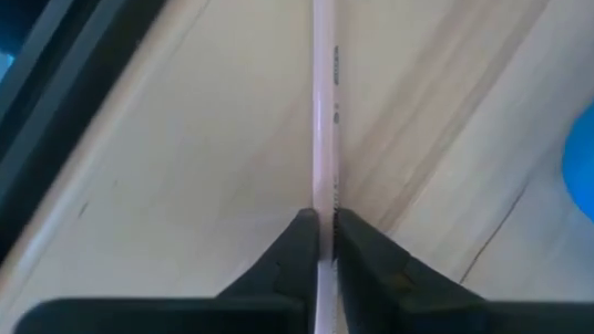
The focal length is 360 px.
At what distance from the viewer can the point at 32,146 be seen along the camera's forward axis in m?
0.087

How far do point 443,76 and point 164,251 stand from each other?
0.085 meters

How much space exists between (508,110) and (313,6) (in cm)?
6.2

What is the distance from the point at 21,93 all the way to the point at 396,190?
97 mm

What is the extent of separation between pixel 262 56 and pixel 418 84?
4.0 cm

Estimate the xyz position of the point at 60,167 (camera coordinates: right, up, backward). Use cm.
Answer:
(-5.9, 0.0, -8.8)

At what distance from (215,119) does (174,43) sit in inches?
0.82

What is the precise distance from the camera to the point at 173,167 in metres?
0.089

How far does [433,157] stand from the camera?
3.72 inches

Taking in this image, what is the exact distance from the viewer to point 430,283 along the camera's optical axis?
6.4 centimetres

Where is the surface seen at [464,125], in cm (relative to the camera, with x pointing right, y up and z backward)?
(4.6, 1.1, -9.8)

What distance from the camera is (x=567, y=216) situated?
0.100 metres

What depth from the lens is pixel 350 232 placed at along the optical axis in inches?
3.50

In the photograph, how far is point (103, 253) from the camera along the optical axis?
8.9 cm

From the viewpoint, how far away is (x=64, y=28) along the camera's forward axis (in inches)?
3.44

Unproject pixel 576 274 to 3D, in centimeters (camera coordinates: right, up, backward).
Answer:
(7.8, -3.0, -10.0)

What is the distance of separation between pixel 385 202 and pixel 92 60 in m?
0.082

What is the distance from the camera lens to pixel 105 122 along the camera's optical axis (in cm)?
8.8
